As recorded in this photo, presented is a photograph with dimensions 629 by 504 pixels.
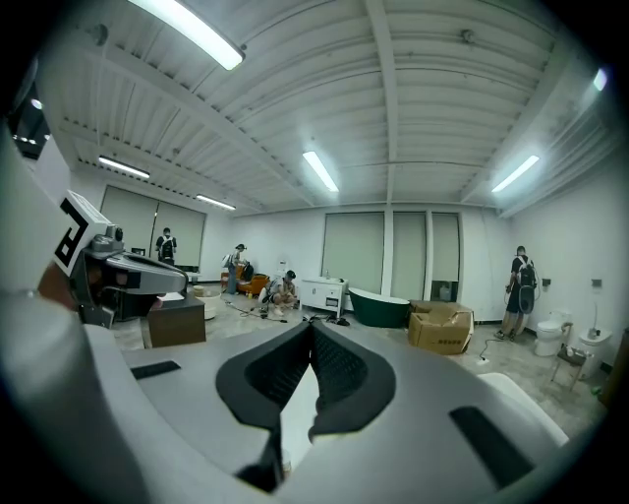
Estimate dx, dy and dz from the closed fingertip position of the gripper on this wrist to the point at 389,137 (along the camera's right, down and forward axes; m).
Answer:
(0.916, -1.411, 1.334)

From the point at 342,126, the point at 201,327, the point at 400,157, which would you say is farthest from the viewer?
the point at 400,157

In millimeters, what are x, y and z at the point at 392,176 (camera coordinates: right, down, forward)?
(1336, -1245, 2236)

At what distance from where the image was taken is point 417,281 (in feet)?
9.851

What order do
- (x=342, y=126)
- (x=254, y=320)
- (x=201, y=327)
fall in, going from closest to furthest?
1. (x=201, y=327)
2. (x=342, y=126)
3. (x=254, y=320)

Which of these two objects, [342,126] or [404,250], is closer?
[342,126]

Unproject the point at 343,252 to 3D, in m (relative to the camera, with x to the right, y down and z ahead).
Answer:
(0.743, 0.081, 3.792)

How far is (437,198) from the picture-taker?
2.641m

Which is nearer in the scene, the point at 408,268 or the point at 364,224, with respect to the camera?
the point at 408,268

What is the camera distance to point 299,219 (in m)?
4.335

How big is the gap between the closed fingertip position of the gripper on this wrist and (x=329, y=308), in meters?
3.331

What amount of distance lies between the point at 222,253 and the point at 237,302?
114.30 inches

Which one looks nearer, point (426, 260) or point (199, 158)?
point (199, 158)

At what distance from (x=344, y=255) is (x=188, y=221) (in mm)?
5365

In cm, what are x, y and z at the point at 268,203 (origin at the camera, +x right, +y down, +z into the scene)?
(-144.8, -145.5, 447.9)

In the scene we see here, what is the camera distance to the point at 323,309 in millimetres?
3482

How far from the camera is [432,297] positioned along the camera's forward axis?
109.59 inches

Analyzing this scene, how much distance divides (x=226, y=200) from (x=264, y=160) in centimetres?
294.2

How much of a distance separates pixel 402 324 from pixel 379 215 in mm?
2554

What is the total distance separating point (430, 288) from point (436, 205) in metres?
1.942

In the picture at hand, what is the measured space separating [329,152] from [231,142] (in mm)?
1455

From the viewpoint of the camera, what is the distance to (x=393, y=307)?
253.7 centimetres

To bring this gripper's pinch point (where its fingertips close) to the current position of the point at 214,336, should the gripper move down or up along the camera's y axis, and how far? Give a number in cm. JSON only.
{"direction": "down", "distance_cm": 122.9}

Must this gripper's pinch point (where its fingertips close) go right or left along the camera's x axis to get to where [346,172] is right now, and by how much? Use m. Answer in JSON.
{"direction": "right", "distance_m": 0.611}

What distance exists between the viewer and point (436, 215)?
2892 millimetres

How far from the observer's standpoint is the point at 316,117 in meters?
1.463

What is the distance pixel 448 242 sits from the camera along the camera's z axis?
8.967 ft
